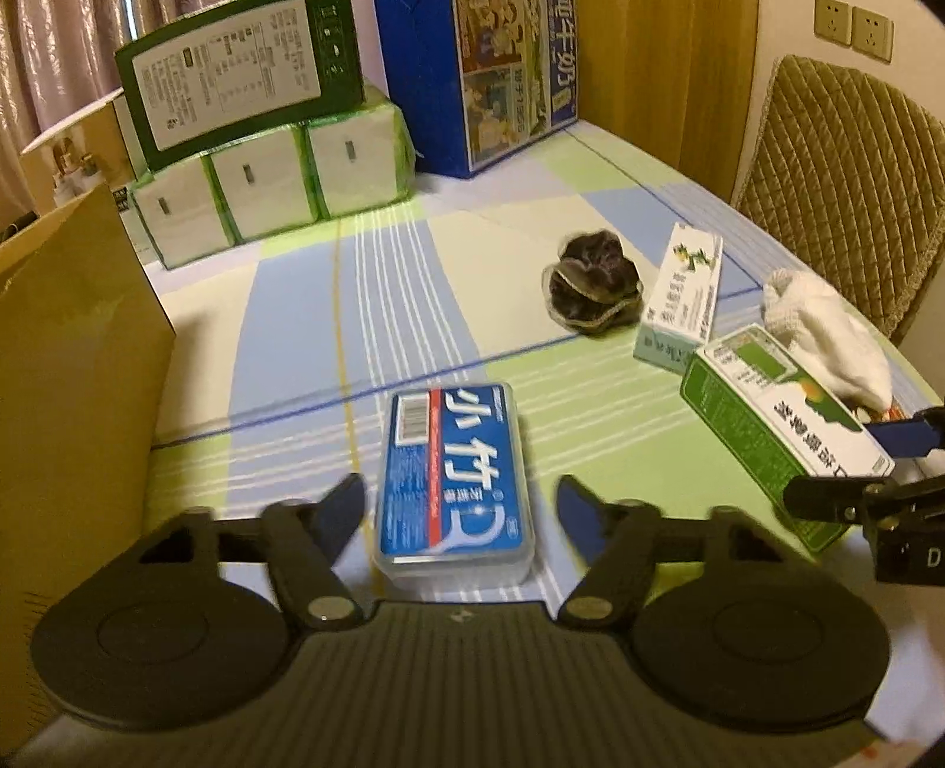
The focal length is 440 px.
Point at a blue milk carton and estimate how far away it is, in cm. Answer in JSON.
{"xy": [472, 82], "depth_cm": 34.7}
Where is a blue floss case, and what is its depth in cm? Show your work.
Position in the image: (453, 479)
Opposite edges: (378, 485), (526, 485)
Apparent size = 526 - 378 = 148 px
True size ≈ 5.4 cm
Distance = focal length * true size / apparent size = 440 * 5.4 / 148 = 16.1 cm
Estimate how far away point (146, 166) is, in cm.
29.1
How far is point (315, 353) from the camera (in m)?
0.254
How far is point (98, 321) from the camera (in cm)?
17.3
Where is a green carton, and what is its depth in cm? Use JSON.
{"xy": [235, 77], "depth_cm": 25.9}
